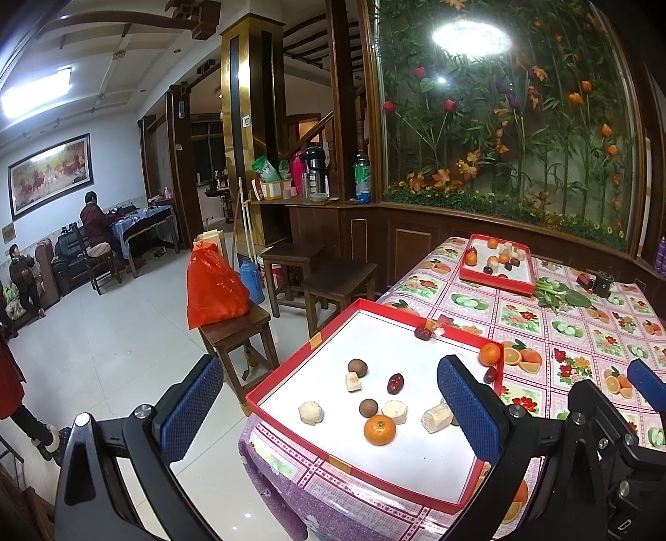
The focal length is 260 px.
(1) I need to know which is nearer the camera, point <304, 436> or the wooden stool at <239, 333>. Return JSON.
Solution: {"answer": "point <304, 436>"}
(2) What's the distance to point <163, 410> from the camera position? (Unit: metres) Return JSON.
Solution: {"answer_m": 0.06}
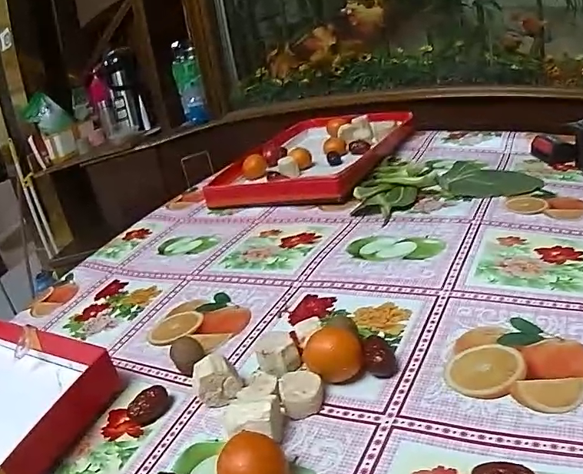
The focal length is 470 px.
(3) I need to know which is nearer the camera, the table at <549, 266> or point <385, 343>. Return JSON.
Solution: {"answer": "point <385, 343>"}
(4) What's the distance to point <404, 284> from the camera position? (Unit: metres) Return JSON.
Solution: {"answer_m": 0.35}
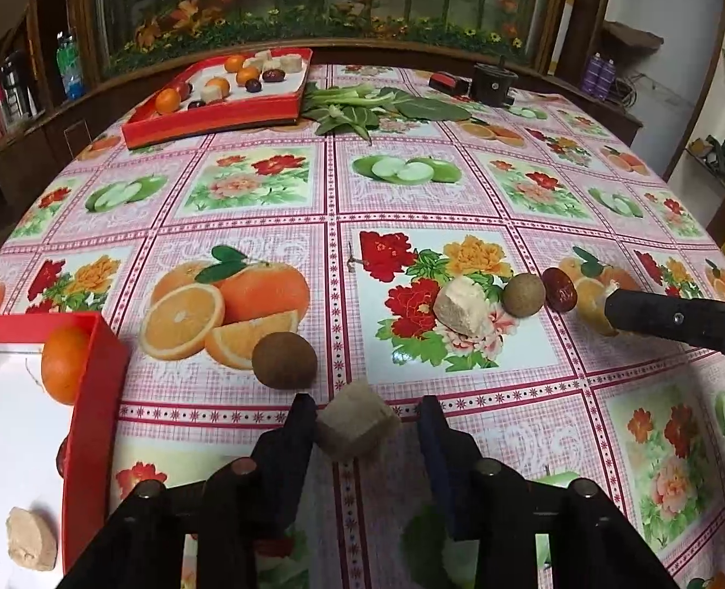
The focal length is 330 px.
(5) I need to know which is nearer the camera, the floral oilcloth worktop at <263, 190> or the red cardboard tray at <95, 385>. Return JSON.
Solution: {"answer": "red cardboard tray"}
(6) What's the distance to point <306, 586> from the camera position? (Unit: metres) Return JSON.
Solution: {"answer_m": 0.08}
